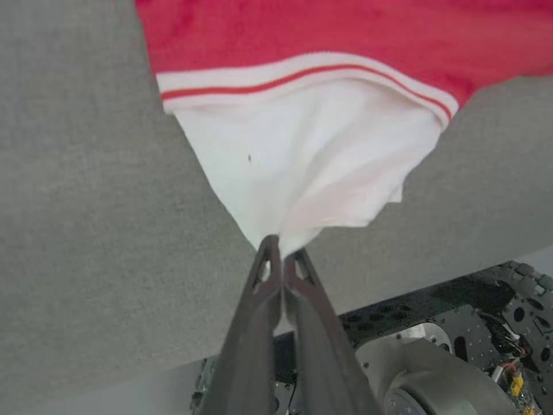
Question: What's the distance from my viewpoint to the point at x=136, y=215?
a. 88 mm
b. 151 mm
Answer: b.

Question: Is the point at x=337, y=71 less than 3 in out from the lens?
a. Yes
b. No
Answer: b.

